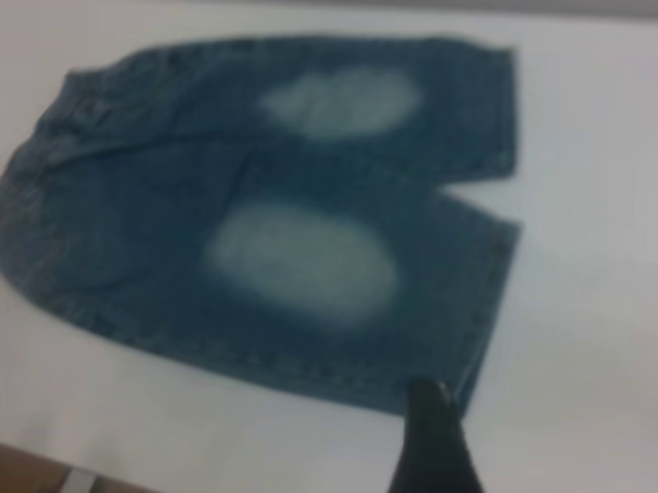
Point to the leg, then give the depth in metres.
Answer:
[309,267], 0.538 metres

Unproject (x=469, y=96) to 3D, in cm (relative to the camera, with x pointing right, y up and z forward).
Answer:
(14.3, 15.4, 62.0)

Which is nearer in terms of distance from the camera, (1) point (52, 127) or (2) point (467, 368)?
(2) point (467, 368)

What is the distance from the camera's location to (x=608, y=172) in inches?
21.60

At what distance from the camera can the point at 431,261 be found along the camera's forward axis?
52.5 cm

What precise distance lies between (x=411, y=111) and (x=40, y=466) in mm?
449

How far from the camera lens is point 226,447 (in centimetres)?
46.2

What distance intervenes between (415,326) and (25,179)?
0.419 meters

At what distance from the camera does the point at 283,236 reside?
55.9cm

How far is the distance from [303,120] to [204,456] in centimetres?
34.0

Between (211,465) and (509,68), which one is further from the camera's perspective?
(509,68)

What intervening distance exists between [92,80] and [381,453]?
0.513 m

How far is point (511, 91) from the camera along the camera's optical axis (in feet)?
2.014

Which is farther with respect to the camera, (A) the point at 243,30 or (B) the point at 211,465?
(A) the point at 243,30

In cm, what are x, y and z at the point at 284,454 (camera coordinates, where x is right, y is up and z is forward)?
(-2.9, -14.7, 45.3)

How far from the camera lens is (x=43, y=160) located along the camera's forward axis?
642 millimetres

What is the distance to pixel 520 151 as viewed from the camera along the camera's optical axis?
22.65 inches

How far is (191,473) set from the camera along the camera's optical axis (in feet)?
1.490
